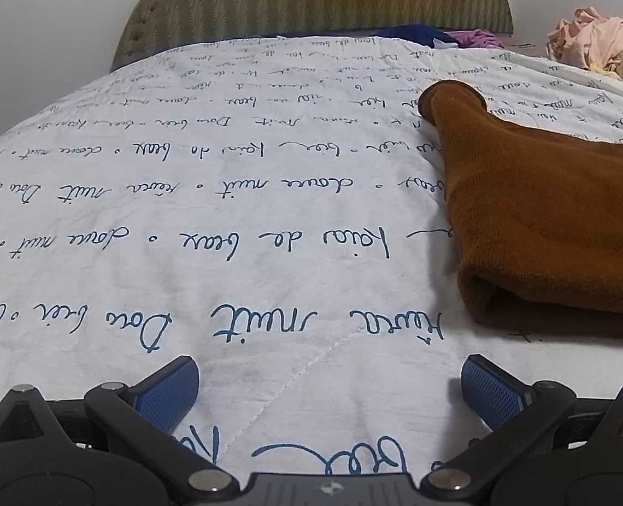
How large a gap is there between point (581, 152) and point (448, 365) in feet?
0.670

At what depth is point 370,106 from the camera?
0.421 meters

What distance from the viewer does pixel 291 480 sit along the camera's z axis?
0.201ft

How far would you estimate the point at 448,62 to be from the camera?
2.022 ft

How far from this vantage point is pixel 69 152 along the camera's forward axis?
0.327m

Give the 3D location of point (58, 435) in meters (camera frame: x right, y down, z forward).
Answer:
(-0.053, 0.038, 0.067)

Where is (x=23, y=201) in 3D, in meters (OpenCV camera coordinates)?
(-0.229, -0.042, 0.264)

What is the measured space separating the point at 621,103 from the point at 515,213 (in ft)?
1.731

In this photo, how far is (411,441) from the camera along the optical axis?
123mm

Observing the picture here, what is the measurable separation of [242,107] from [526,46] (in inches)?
71.70

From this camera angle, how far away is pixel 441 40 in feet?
3.593

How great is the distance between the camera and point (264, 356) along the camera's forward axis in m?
0.158

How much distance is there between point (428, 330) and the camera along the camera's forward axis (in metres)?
0.169

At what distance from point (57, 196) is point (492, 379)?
12.26 inches

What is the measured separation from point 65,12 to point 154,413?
4.231 feet

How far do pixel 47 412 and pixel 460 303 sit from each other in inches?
6.65

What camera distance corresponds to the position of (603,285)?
0.144 m

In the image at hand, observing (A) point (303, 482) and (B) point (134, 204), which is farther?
(B) point (134, 204)

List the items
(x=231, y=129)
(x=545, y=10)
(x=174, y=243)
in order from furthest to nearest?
(x=545, y=10), (x=231, y=129), (x=174, y=243)

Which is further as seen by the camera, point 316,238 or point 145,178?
point 145,178

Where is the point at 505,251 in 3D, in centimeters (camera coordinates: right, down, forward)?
(8.2, -0.1, 16.1)

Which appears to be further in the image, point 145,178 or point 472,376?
point 145,178

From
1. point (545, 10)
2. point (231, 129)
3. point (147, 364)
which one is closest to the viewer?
point (147, 364)
